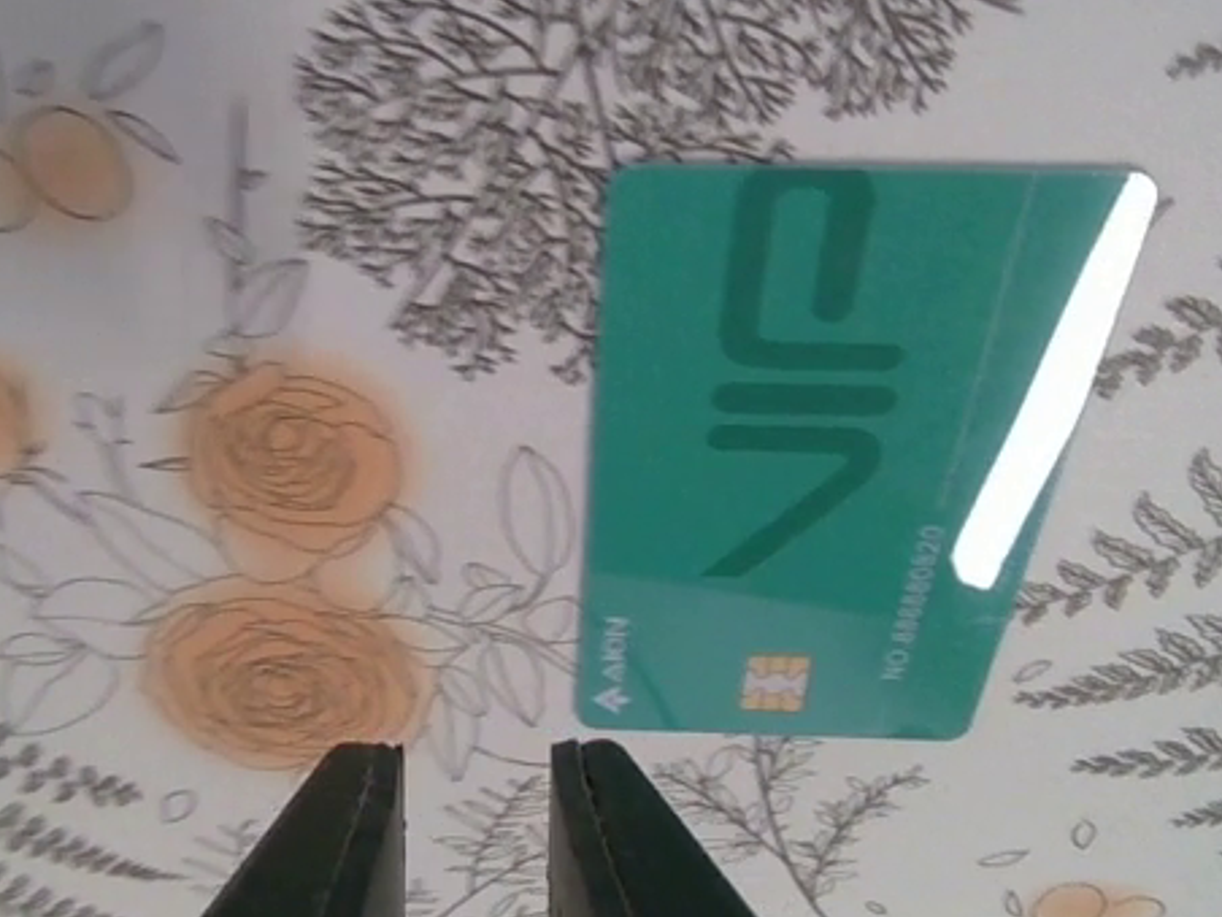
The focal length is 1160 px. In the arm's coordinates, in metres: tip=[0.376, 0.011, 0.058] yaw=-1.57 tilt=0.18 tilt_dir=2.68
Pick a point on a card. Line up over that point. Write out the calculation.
Card: at (858, 312)
Spot straight below the gripper: (529, 444)
Gap right in the image ≈ 0.035 m
Gap up in the image ≈ 0.019 m
Image right, in the arm's axes = (cos(yaw), sin(yaw)) = (cos(-1.57), sin(-1.57)) = (0.001, -1.000)
Image up, in the arm's axes = (-sin(yaw), cos(yaw)) = (1.000, 0.001)
Move = gap right × image right + gap up × image up = 0.035 × (0.001, -1.000) + 0.019 × (1.000, 0.001) = (0.019, -0.035) m
Goal = tip + move = (0.376, 0.011) + (0.019, -0.035) = (0.395, -0.024) m
Length of the move = √(0.019² + (-0.035)²) = 0.040 m
Lined up before the move (within 0.02 m)? 0.040 ≥ 0.02, so no
